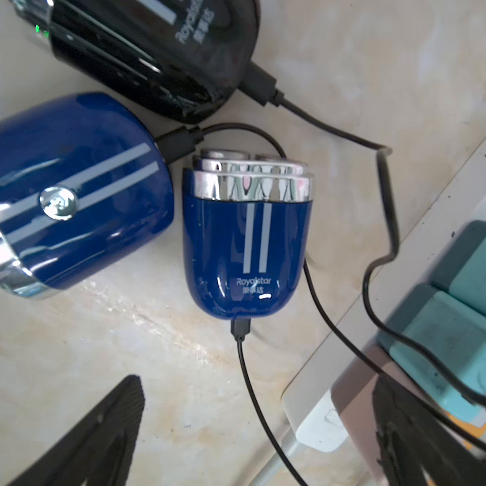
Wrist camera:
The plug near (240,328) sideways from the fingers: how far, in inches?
left 0.4 inches
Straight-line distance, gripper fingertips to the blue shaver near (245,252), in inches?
1.8 inches
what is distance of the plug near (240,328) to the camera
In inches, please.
5.2 inches
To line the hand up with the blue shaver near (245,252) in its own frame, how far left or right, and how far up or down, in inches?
left 0.2 inches, up 1.4 inches
